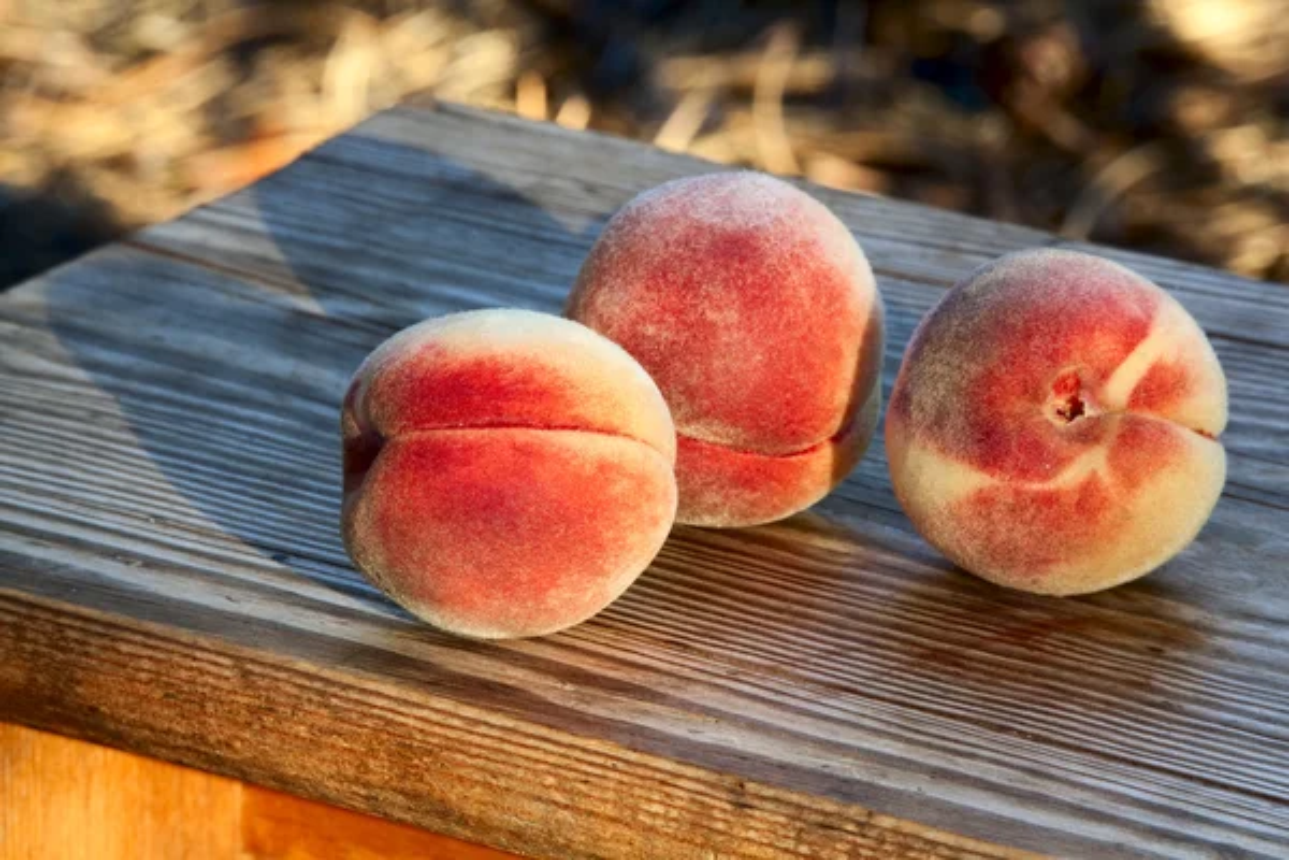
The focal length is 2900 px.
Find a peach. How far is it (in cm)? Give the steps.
Location: (744, 336)
Opposite edges: (679, 181), (808, 504)
Span in the image = √((808 - 679)² + (504 - 181)²) = 348 px
Actual span ≈ 7.0 cm
Distance from the camera = focal length × actual span / span in the image = 2900 × 7.0 / 348 = 58.3 cm
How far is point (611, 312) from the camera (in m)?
0.585
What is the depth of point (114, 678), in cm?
54.2
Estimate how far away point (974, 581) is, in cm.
58.9
